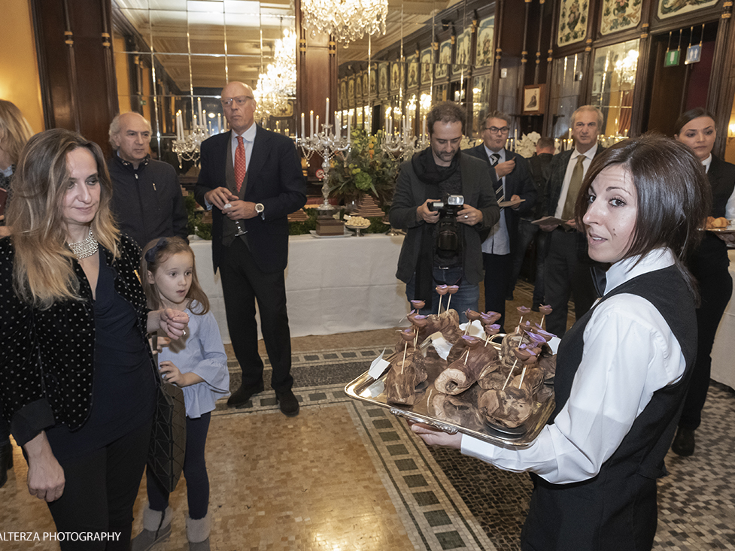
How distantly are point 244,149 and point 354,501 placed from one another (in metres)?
2.03

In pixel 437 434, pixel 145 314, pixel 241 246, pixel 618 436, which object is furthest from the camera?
pixel 241 246

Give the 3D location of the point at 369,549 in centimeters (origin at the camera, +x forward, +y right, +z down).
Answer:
(202, 1, 110)

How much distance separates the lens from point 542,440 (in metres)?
1.02

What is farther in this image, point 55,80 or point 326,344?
point 55,80

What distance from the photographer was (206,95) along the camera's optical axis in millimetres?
6804

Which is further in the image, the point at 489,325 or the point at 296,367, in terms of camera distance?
the point at 296,367

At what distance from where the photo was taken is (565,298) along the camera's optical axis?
3455mm

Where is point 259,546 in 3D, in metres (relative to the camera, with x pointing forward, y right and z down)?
(2.01, -0.43, 1.09)

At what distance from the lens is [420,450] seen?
276cm

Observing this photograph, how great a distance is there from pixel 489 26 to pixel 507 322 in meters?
5.03

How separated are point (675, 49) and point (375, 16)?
3.32m

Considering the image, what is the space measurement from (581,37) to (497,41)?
1.22 m

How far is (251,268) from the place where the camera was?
2976 millimetres

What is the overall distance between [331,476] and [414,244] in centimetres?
129

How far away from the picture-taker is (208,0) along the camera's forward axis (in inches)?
260

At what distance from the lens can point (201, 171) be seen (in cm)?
310

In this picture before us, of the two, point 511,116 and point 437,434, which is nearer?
point 437,434

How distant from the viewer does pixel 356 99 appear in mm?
7526

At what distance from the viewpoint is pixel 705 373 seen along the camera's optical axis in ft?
8.95

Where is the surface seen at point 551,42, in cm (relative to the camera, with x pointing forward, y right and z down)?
(724, 261, -332)

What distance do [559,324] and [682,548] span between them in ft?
5.29

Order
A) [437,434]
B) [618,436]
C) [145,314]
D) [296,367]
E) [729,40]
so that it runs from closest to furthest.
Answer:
1. [618,436]
2. [437,434]
3. [145,314]
4. [296,367]
5. [729,40]
